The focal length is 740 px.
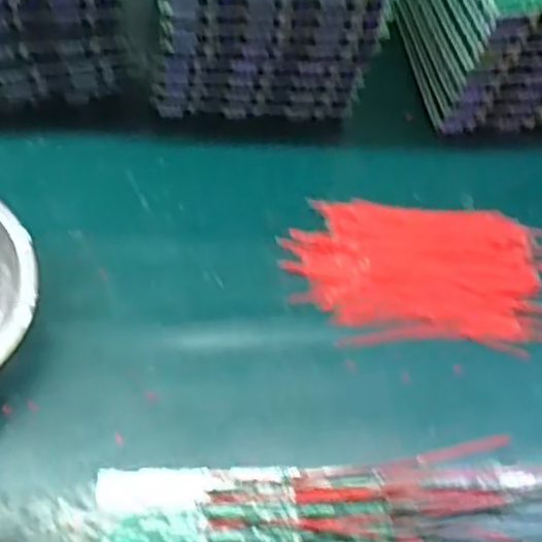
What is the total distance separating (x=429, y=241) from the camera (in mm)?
428

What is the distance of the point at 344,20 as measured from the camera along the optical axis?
40.4 centimetres

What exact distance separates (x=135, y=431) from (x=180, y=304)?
0.239 ft

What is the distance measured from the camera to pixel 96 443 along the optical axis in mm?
341

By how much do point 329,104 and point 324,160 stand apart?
3.5 centimetres

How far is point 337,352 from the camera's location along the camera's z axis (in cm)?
38.6

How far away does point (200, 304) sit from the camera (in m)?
0.39

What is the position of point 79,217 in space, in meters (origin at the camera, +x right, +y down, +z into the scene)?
(-0.107, -0.030, 0.407)

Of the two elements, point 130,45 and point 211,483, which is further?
point 130,45

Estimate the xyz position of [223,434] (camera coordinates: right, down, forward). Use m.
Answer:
(-0.023, 0.077, 0.353)

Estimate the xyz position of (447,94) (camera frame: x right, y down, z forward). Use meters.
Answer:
(0.107, -0.108, 0.455)

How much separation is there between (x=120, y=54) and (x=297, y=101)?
0.11 m

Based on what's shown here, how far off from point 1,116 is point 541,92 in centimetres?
33.0

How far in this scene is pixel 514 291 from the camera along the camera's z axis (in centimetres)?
41.9

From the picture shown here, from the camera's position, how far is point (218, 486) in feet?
1.08

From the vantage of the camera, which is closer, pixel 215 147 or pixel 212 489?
pixel 212 489

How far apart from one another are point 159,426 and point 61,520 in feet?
0.19

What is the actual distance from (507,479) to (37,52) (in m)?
0.34

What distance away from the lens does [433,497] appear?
354mm

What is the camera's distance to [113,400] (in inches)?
13.90

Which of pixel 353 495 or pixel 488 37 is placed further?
pixel 488 37

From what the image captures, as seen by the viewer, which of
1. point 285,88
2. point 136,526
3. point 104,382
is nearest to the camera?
point 136,526

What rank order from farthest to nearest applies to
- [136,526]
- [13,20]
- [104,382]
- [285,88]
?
1. [285,88]
2. [13,20]
3. [104,382]
4. [136,526]
